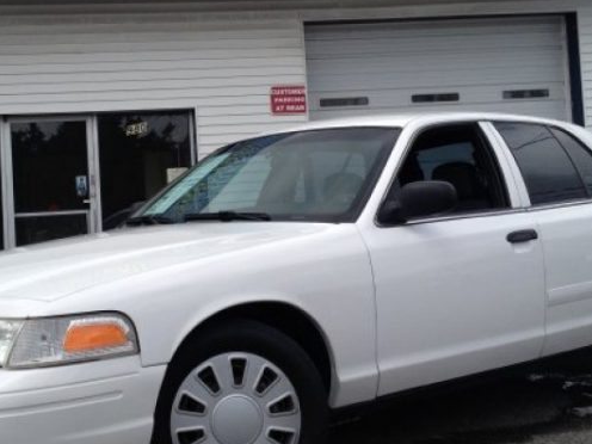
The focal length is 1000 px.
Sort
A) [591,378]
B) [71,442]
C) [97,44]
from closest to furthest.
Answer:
[71,442], [591,378], [97,44]

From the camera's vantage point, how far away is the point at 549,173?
5.43 meters

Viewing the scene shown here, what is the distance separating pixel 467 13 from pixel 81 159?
492 centimetres

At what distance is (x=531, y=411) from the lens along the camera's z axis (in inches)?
223

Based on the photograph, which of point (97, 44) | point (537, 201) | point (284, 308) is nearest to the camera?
point (284, 308)

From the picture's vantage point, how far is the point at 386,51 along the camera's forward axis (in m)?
12.1

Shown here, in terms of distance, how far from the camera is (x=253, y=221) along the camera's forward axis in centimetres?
459

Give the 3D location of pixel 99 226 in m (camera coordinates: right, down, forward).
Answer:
(-2.19, 0.05, 11.11)

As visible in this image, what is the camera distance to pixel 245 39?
11.5 meters

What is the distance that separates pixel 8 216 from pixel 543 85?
666 cm

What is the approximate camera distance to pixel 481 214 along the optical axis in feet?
16.2

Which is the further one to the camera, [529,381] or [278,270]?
[529,381]

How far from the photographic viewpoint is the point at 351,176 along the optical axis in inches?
186

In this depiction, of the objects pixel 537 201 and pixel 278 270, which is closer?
pixel 278 270

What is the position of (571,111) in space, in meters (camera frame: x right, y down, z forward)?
(3.37, -1.36, 12.55)

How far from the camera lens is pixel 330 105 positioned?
12.1 m

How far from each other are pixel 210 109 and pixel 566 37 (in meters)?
4.58

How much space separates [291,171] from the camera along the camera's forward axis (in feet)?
16.3

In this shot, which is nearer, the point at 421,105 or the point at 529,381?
the point at 529,381

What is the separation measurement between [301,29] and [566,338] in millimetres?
7147

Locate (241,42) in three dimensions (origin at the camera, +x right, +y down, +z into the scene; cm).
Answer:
(-62, -207, 1144)

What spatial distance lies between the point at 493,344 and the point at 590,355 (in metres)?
0.92

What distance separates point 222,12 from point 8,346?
8409 millimetres
